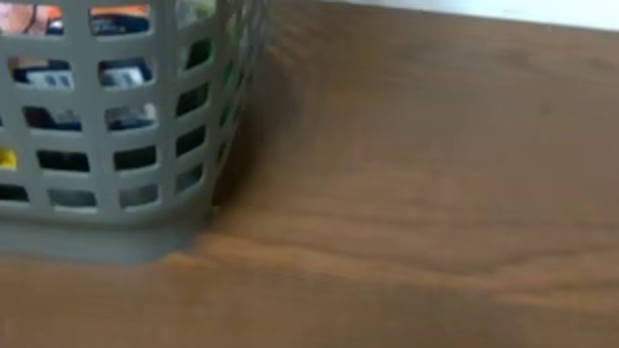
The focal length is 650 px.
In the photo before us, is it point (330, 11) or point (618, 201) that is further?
point (330, 11)

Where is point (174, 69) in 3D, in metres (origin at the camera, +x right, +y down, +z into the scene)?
(-0.053, -0.042, 0.261)

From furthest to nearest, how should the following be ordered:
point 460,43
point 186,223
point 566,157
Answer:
point 460,43
point 566,157
point 186,223

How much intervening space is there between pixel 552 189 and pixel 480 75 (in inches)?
5.69

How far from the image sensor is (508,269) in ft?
1.13

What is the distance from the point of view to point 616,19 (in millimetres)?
583

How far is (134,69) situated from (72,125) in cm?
4.1

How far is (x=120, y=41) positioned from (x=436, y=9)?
16.79 inches

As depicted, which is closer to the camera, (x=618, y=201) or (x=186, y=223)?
(x=186, y=223)

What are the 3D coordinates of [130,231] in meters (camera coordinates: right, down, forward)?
(-0.086, 0.027, 0.323)

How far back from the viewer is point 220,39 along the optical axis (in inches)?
10.87

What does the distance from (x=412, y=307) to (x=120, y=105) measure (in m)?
0.17

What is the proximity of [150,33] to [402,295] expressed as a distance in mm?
177

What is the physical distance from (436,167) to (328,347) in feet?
0.51

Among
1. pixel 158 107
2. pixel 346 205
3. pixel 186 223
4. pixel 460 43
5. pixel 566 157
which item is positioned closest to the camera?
pixel 158 107

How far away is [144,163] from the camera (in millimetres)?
292

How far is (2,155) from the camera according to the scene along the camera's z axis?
291 mm

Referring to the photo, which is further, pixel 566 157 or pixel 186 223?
pixel 566 157

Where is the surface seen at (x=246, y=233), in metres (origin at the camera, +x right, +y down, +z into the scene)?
(-0.033, 0.031, 0.361)

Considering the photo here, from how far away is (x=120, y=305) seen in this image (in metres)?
0.32

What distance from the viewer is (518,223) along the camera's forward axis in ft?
1.22

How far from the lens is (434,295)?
12.94 inches

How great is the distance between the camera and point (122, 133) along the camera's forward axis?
0.27 m
